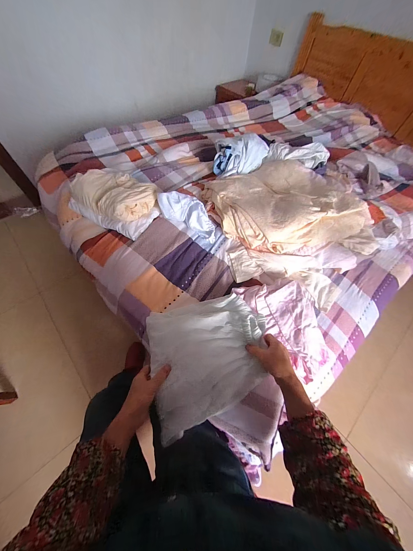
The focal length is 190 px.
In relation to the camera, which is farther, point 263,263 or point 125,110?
point 125,110

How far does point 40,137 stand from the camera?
1322mm

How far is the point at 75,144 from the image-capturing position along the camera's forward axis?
935mm

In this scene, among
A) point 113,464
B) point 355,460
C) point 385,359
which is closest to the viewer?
point 113,464

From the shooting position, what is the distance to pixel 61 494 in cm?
25.4

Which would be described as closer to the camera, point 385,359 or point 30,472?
point 30,472

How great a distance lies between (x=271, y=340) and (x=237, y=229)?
1.179 ft

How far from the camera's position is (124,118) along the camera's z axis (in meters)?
1.57

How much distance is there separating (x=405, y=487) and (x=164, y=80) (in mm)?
2808

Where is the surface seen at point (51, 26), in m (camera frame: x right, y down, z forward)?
(-0.903, -1.453, 1.117)

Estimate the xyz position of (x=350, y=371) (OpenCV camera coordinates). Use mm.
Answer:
(765, 509, 1017)

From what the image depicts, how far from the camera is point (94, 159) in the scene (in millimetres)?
908

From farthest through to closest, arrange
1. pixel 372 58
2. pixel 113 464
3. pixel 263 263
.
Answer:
pixel 372 58
pixel 263 263
pixel 113 464

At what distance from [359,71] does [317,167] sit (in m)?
1.07

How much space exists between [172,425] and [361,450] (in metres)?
1.04

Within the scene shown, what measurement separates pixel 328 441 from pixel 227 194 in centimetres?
69.3

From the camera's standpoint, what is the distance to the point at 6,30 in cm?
102.3

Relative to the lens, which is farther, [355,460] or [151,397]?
[355,460]

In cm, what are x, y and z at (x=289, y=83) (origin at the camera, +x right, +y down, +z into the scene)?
(57.9, -133.7, 133.5)

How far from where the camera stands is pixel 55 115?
4.341 feet

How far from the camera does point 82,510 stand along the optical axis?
0.25 meters

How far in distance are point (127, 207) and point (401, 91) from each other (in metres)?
1.75

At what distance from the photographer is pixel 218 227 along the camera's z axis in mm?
723
